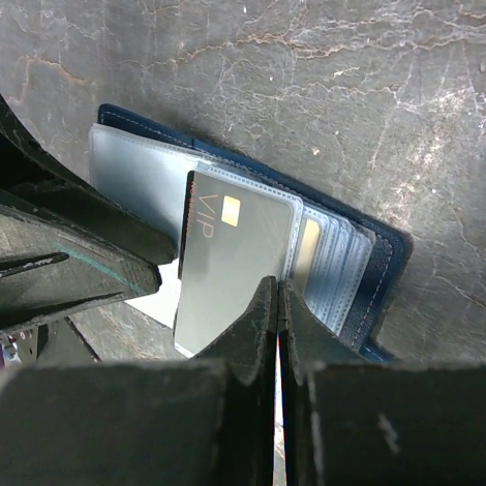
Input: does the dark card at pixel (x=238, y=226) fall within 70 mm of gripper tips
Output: Yes.
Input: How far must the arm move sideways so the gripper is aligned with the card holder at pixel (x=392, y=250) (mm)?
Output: 38 to the right
